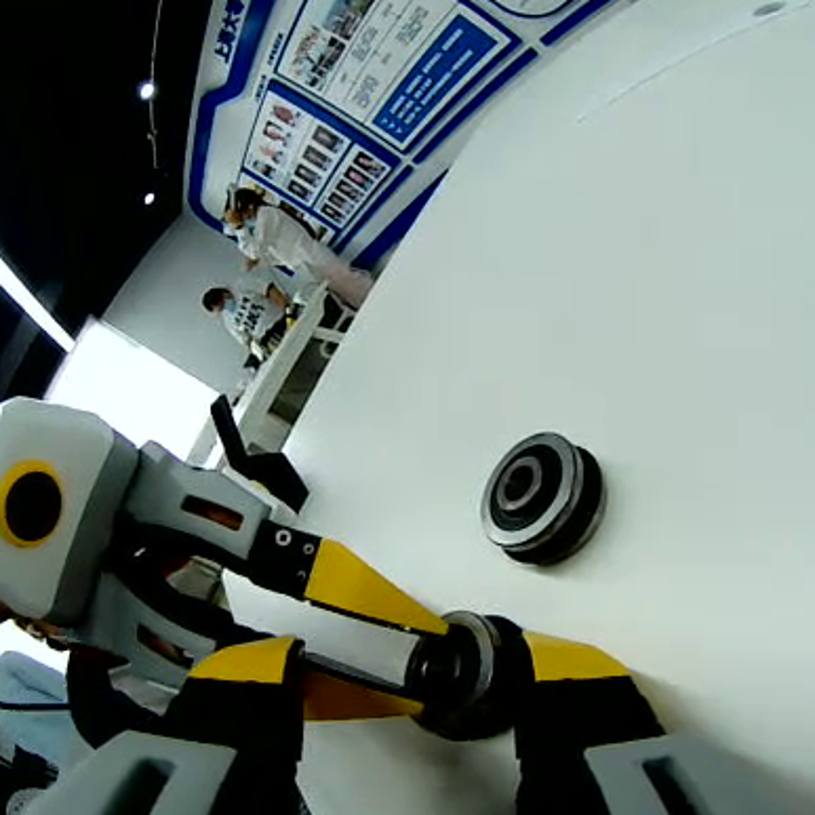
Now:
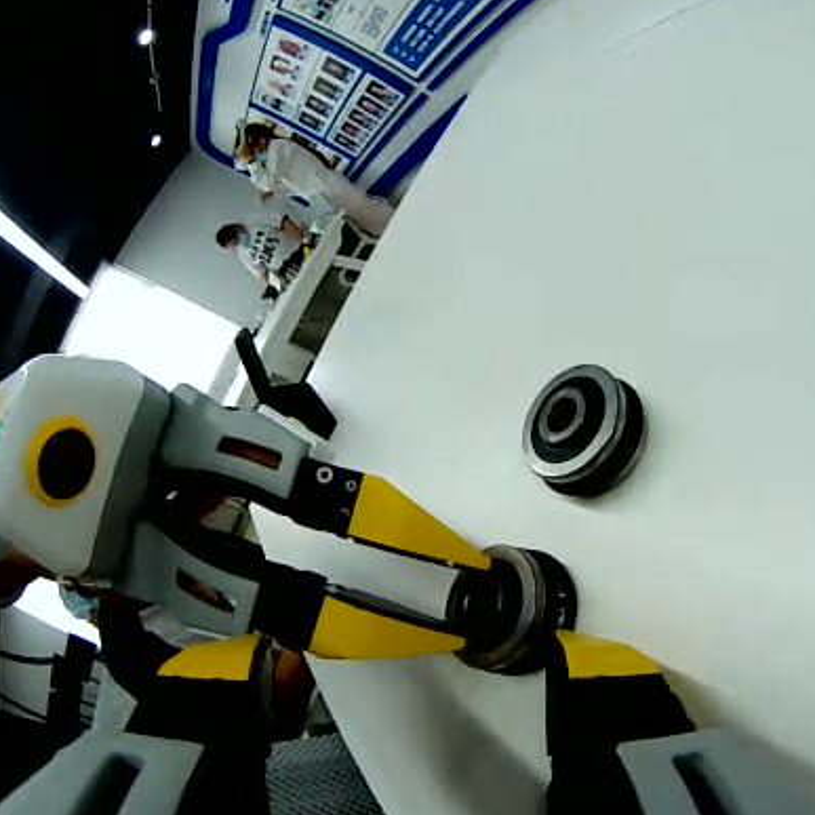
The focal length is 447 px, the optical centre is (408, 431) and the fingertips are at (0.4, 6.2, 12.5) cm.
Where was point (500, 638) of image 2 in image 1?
[459, 702]
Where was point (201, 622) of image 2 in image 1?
[162, 677]
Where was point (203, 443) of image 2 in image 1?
[167, 500]
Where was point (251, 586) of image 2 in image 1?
[205, 640]
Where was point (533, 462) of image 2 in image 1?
[491, 531]
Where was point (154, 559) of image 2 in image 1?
[116, 610]
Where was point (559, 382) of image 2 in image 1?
[517, 451]
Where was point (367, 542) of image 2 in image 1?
[323, 605]
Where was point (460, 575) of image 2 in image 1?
[419, 642]
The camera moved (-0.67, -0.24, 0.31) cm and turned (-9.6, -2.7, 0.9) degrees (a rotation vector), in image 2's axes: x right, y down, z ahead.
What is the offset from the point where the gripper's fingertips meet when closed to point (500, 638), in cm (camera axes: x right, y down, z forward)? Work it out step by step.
Match in image 1: (459, 702)
Lens distortion: too large to triangulate
Estimated depth ≈ 12.0 cm
Right of the camera ≈ 2.7 cm
Down from the camera ≈ 6.1 cm
From the fingertips = (right, down, depth) − fingertips = (2.7, 6.1, 12.0) − (0.4, 6.2, 12.5) = (2.3, -0.1, -0.5) cm
Between the fingers? maybe
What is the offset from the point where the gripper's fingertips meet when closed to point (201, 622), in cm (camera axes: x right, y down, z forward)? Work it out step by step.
Match in image 1: (162, 677)
Lens distortion: too large to triangulate
Estimated depth ≈ 13.1 cm
Right of the camera ≈ -7.1 cm
Down from the camera ≈ 6.5 cm
From the fingertips = (right, down, depth) − fingertips = (-7.1, 6.5, 13.1) − (0.4, 6.2, 12.5) = (-7.5, 0.3, 0.6) cm
Between the fingers? no
